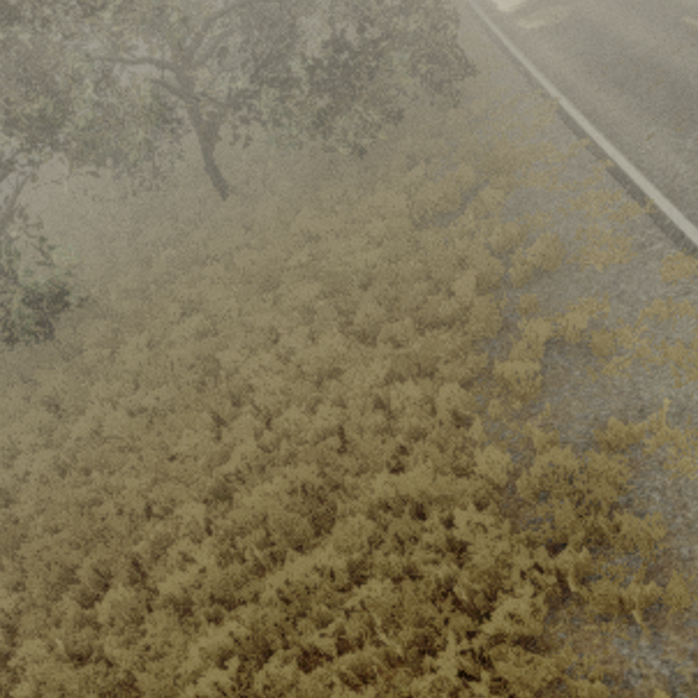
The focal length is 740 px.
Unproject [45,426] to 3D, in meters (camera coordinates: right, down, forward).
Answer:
(-5.73, 1.53, 13.78)

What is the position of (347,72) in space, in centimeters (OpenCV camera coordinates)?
(-7, -610, 1884)

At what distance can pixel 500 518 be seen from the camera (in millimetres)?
8210

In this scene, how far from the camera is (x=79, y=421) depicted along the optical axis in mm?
12772

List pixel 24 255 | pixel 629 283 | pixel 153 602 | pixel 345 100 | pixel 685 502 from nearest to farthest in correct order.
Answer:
pixel 685 502
pixel 153 602
pixel 629 283
pixel 345 100
pixel 24 255

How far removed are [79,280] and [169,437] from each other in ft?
32.4

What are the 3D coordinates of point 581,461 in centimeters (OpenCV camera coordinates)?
(248, 125, 791)

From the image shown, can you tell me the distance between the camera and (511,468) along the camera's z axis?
851 centimetres

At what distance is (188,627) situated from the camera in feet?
25.9

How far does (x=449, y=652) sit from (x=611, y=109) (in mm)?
14255

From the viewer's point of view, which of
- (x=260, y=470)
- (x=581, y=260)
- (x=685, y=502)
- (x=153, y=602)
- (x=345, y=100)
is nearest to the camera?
(x=685, y=502)

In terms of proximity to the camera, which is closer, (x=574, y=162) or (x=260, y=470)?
(x=260, y=470)

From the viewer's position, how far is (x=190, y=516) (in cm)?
965

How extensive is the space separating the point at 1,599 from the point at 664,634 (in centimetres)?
804

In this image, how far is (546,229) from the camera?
14.0 m

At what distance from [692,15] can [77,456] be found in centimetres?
1861

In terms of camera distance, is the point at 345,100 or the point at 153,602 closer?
the point at 153,602

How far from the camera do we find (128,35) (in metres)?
15.9

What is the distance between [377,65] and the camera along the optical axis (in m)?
19.3

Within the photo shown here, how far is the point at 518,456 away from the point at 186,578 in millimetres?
4312

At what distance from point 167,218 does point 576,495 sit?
16.4m

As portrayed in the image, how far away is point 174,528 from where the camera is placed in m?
9.88

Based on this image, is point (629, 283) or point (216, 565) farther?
point (629, 283)
